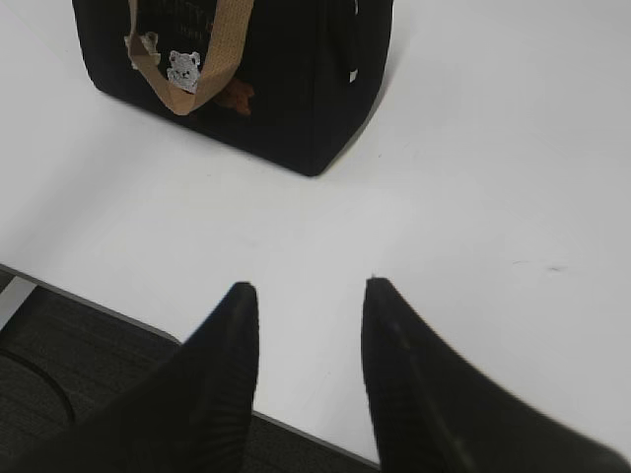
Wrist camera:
- How far does the camera sit from the black bag near (286, 79)? Answer "skip" if you can't see it.
- 0.383 m
- Between the spot at pixel (138, 285) and the spot at pixel (472, 58), which is further from where the shot was taken?
- the spot at pixel (472, 58)
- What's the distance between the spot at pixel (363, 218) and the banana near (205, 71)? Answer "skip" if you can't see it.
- skip
- need distance the spot at pixel (193, 301) to the spot at pixel (517, 225)
- 0.278 m
